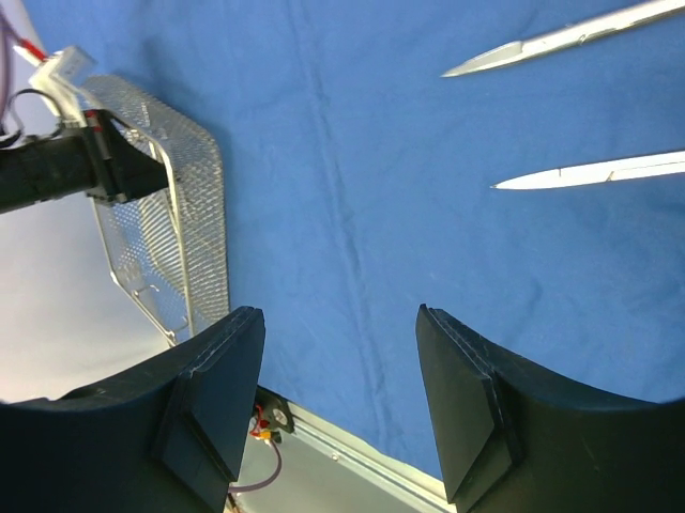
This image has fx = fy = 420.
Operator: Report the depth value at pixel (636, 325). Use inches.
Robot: Depth: 9.3 inches.
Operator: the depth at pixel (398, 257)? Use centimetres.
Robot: Approximately 33.8 centimetres.
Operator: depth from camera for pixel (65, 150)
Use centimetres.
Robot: I'd estimate 41.3 centimetres.
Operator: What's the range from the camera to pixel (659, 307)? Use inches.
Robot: Maybe 8.8 inches.
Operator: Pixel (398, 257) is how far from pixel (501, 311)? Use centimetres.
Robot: Estimated: 8.8 centimetres.
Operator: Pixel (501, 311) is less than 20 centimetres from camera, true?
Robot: Nope.
